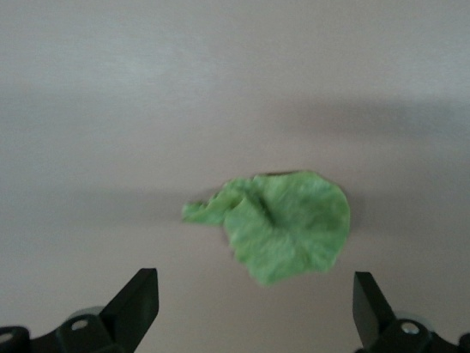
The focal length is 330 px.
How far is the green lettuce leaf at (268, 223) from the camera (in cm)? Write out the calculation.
True size: about 10.4 cm
Opposite edges: (257, 175), (281, 279)
Size in pixels = sqrt((281 - 257)^2 + (279 - 175)^2) = 107 px
Depth = focal length * true size / size in pixels = 330 * 10.4 / 107 = 32.1 cm
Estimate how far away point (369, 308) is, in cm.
12.3
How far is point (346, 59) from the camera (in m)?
0.278
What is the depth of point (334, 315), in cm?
32.7
